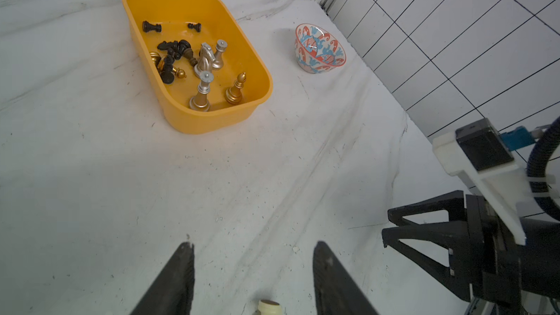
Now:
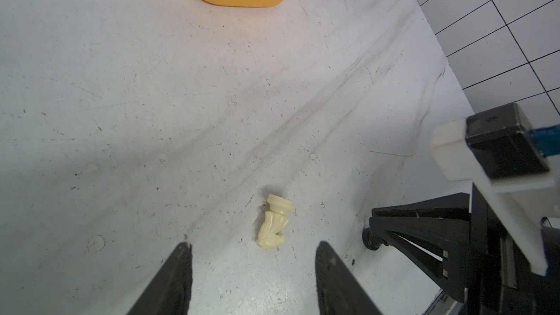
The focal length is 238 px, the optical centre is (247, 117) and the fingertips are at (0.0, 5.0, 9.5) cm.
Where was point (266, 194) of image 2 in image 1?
[257, 300]
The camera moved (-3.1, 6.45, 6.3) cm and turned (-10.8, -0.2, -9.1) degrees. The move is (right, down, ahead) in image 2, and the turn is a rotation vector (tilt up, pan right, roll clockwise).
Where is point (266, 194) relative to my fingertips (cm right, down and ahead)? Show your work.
Same point in image 1: (257, 300)
Lens distortion: small, but non-square pixels can throw off triangulation
Depth by eye ~ 21.9 cm
Right of the camera ~ 1.7 cm
Down from the camera ~ 6.6 cm
From the fingertips = (right, down, depth) - fingertips = (1.7, 6.6, 21.9) - (0.0, 5.0, 9.5) = (1.7, 1.6, 12.4) cm
Between the fingers? no
